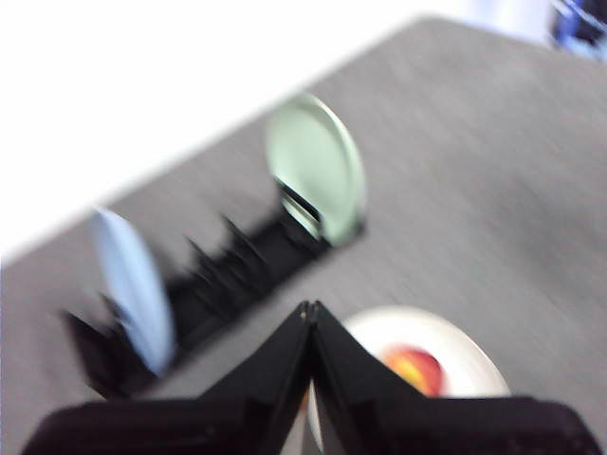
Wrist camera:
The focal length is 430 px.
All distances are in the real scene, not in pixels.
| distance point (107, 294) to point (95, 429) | 67 centimetres. |
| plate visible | YES. |
